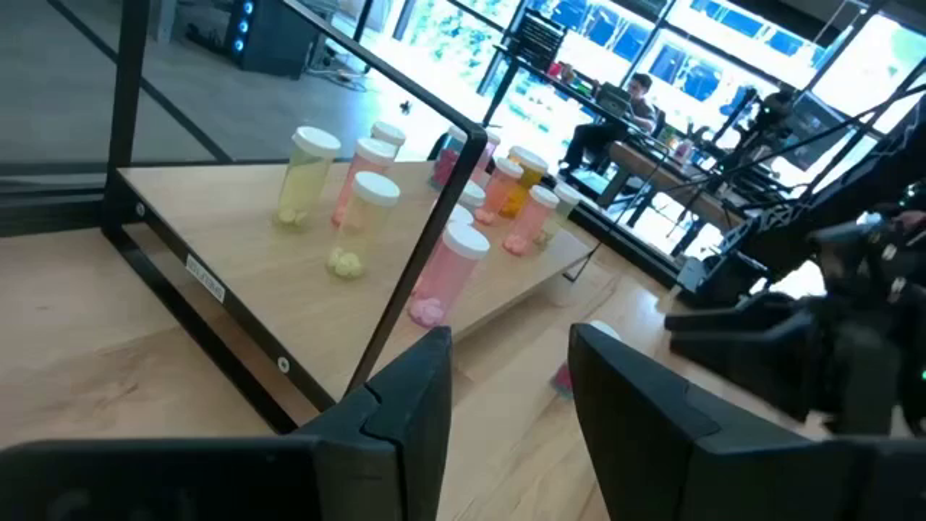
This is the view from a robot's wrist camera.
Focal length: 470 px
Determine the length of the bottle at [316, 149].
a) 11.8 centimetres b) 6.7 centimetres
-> b) 6.7 centimetres
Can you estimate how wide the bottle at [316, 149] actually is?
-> 2.2 centimetres.
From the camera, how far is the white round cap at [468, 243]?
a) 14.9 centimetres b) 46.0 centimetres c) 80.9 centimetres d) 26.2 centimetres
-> d) 26.2 centimetres
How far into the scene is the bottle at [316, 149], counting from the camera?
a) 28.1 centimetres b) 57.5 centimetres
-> a) 28.1 centimetres
